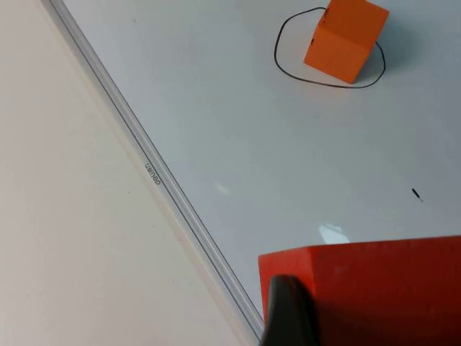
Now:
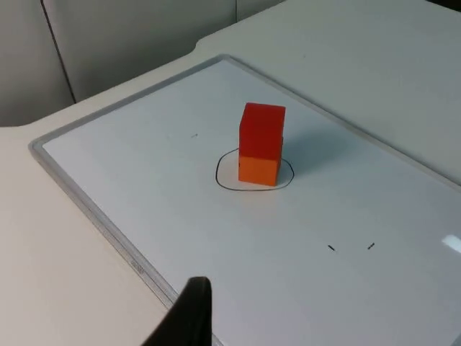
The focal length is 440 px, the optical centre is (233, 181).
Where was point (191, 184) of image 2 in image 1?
[238, 57]
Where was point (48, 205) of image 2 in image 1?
[40, 50]
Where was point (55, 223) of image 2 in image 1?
[47, 79]
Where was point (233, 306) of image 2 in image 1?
[270, 249]
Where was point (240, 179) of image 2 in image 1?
[306, 63]
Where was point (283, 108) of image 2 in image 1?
out of view
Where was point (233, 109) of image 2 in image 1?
out of view
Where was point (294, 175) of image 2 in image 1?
[385, 70]
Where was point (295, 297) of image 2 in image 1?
hidden
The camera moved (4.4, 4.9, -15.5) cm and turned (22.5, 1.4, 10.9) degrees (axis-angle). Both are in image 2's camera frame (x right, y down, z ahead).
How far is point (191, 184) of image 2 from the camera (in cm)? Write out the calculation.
In image 1: (238, 57)
Lens distortion: small
Without the rotation = (238, 57) rotated by (-22.5, -1.4, -10.9) degrees = (221, 234)
Parallax in y = 234 - 184 = 50 px
Pixels from centre = 234 - 181 = 53 px
Depth = (focal length * move down - pixels from centre * move ahead) / parallax = (440 * 4.9 - 53 * (-15.5)) / 50 = (2156 - (-821.5)) / 50 = 2977.5 / 50 = 59.5 cm
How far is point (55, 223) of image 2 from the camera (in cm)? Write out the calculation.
In image 1: (47, 79)
Lens distortion: small
Without the rotation = (47, 79) rotated by (-22.5, -1.4, -10.9) degrees = (34, 292)
Parallax in y = 292 - 223 = 69 px
Pixels from centre = 292 - 181 = 111 px
Depth = (focal length * move down - pixels from centre * move ahead) / parallax = (440 * 4.9 - 111 * (-15.5)) / 69 = (2156 - (-1720.5)) / 69 = 3876.5 / 69 = 56.2 cm
